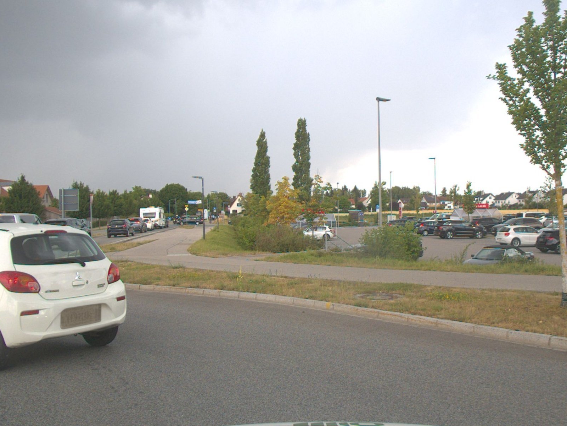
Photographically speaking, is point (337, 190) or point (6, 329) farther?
point (337, 190)

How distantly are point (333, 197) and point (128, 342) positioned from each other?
2347cm

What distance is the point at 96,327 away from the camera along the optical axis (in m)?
6.21

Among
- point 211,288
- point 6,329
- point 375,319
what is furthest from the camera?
point 211,288

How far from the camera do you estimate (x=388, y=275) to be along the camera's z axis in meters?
14.2

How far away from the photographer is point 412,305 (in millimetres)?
9608

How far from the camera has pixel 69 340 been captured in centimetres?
589

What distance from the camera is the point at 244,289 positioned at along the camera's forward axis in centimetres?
1208

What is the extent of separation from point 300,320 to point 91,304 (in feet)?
12.1

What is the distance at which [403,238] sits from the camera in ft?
75.5

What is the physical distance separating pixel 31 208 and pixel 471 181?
48190 millimetres

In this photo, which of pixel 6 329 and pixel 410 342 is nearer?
pixel 6 329

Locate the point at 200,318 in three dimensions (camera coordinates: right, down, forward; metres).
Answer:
(-1.35, 1.64, 9.44)

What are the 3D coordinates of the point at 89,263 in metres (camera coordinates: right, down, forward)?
(-2.12, 0.53, 6.37)

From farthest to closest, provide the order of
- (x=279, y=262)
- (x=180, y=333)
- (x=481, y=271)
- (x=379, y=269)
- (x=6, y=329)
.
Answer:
1. (x=279, y=262)
2. (x=379, y=269)
3. (x=481, y=271)
4. (x=180, y=333)
5. (x=6, y=329)

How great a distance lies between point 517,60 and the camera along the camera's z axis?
8.94 m

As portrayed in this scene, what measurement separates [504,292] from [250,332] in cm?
525

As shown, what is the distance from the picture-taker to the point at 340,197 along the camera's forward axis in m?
30.3

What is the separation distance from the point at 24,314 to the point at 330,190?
79.4 feet

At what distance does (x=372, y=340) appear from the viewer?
725cm

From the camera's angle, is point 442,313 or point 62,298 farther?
point 442,313

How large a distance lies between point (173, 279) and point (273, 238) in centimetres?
1253

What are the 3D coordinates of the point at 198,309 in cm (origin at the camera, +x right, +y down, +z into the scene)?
(-152, 165, 1040)
